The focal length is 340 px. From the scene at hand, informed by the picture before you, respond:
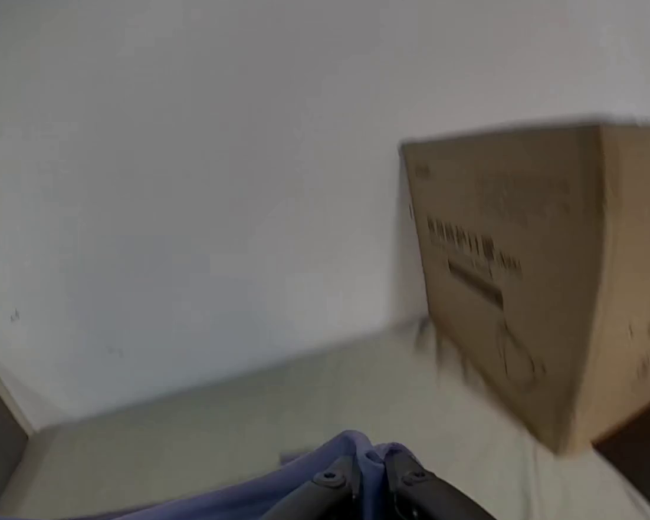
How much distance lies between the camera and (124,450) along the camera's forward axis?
63.1cm

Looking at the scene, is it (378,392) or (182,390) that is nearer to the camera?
(378,392)

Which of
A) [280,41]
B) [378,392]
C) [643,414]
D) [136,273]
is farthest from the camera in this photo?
[136,273]

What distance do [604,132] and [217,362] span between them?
940mm

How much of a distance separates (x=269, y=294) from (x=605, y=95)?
1363 millimetres

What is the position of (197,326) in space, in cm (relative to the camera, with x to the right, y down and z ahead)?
(-33.7, 16.4, 83.6)

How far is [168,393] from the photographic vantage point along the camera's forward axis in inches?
32.89

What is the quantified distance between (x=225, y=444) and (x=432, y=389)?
43.5 centimetres

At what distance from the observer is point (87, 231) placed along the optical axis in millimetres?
726

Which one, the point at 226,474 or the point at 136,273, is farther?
the point at 136,273

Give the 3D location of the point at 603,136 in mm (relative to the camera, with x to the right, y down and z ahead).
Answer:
(259, -134, 237)

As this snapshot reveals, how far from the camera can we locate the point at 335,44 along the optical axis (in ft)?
2.372

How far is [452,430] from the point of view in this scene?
48.5 cm

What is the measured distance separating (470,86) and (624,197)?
0.689 m

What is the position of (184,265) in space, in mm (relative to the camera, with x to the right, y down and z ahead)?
(-348, 5, 797)

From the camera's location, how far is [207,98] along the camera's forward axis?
712 mm

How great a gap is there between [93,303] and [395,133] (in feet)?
2.928

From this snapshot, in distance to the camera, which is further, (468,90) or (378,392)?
(468,90)

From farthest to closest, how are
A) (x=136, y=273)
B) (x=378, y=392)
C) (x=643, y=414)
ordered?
(x=136, y=273)
(x=378, y=392)
(x=643, y=414)

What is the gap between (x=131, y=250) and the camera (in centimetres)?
76.2

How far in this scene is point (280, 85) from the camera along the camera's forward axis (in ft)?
2.405

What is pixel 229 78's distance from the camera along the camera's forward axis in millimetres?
707

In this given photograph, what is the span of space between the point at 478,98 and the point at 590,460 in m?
0.897
